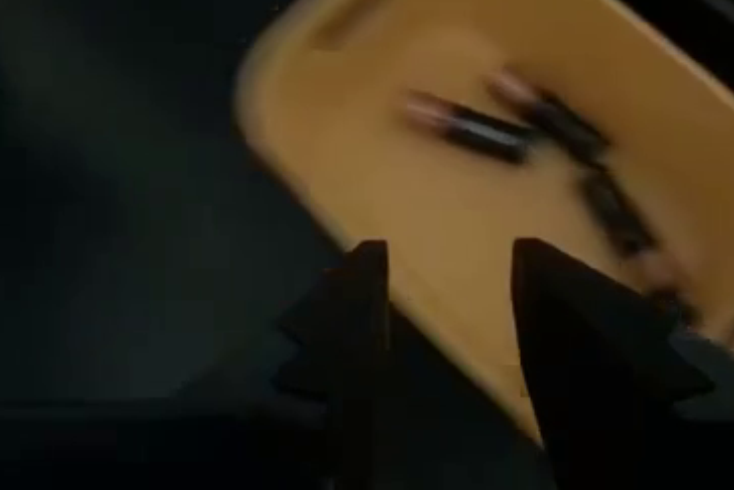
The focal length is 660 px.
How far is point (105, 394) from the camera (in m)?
0.228
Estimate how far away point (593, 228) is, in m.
0.232
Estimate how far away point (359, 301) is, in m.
0.079
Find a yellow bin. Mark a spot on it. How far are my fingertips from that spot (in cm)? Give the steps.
Where the fingertips would meet: at (445, 262), depth ≈ 10.9 cm
Yellow bin: at (452, 3), depth ≈ 23.7 cm
Ahead = object depth − fingertip depth = 23.7 − 10.9 = 12.8 cm
Right of the fingertips ≈ 1.5 cm
Down from the fingertips ≈ -7.2 cm
Straight-line distance = √(ahead² + right² + down²) = √(12.8² + 1.5² + (-7.2)²) = 14.8 cm
